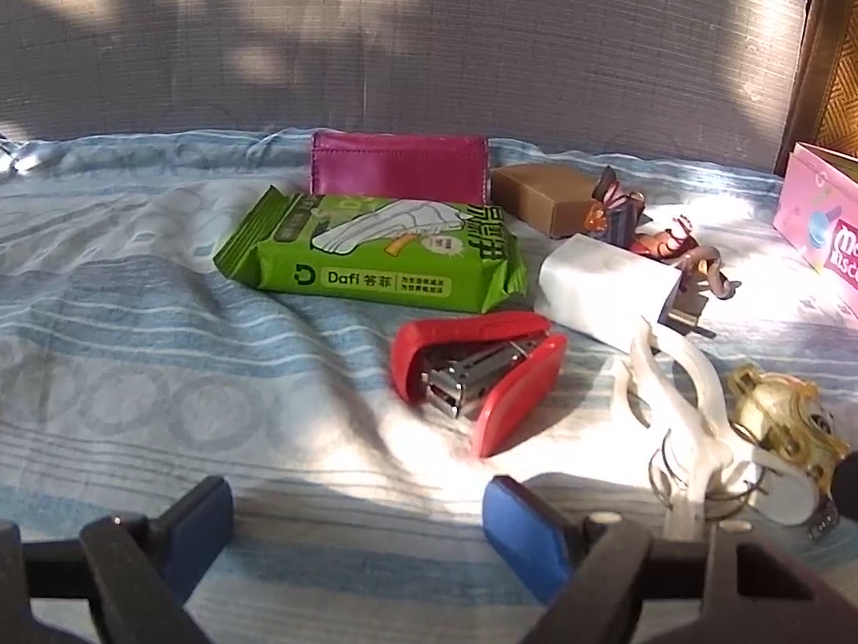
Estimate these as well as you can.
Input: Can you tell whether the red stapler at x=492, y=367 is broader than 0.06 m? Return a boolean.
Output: false
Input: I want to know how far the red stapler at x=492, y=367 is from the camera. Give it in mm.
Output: Roughly 185 mm.
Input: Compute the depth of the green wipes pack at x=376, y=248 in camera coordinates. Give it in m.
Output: It's roughly 0.242 m from the lens.
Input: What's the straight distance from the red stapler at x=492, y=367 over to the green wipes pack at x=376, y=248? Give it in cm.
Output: About 8.2 cm.
